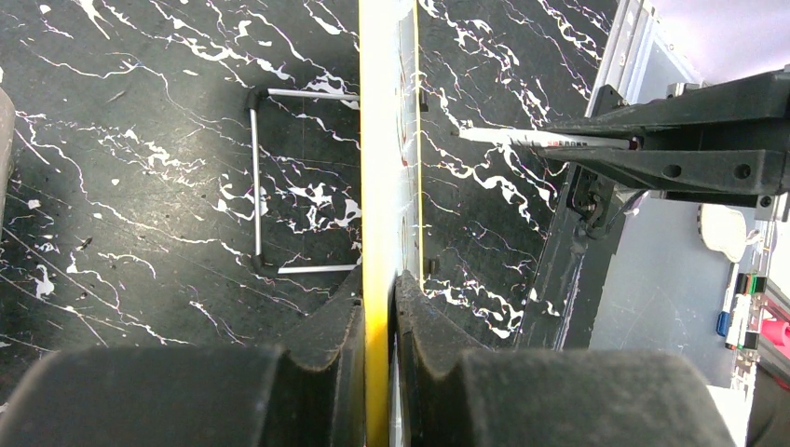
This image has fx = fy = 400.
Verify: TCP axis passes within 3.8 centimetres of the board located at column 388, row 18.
Nope.
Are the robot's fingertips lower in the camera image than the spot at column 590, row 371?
Nope.
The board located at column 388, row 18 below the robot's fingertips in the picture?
Nope.
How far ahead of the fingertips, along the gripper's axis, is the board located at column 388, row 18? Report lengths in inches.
1.2
